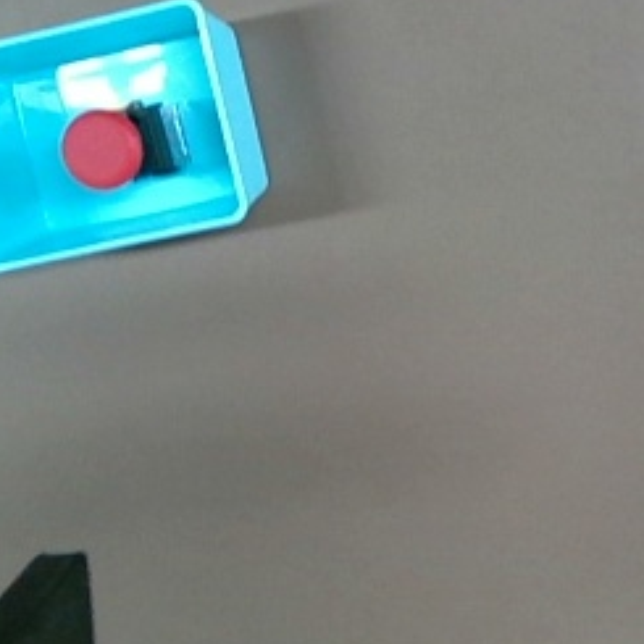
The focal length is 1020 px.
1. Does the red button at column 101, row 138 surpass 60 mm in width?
No
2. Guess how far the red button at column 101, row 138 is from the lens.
Depth: 47.5 cm.
